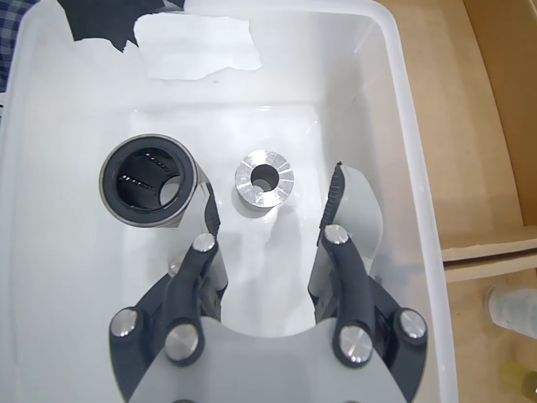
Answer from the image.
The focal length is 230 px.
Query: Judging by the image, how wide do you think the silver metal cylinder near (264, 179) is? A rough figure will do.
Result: 4 centimetres.
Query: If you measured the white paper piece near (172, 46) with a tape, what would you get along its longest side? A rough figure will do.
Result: 7 centimetres.
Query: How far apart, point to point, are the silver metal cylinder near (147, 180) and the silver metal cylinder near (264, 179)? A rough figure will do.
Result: 8 centimetres.
